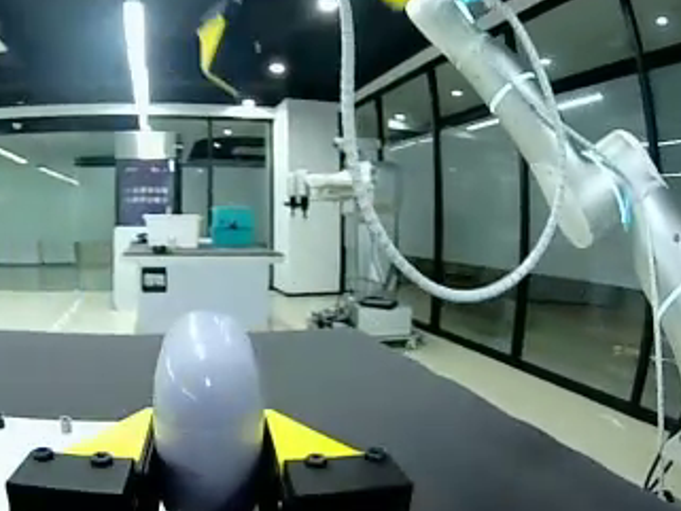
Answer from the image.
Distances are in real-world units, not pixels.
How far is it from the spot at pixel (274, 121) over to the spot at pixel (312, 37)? 53.1 in
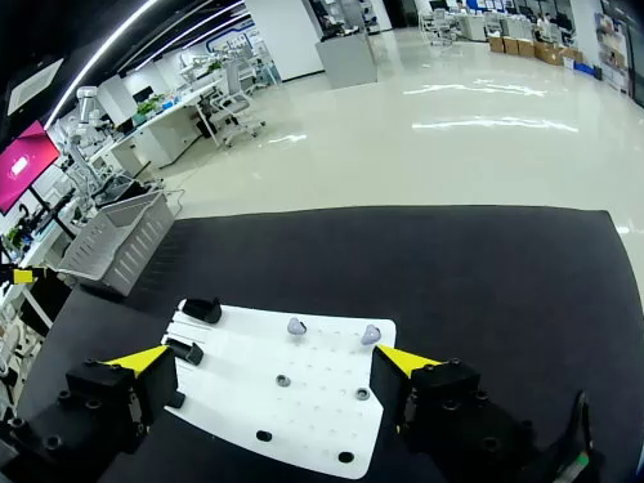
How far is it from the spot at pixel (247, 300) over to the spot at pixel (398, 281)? 7.4 in
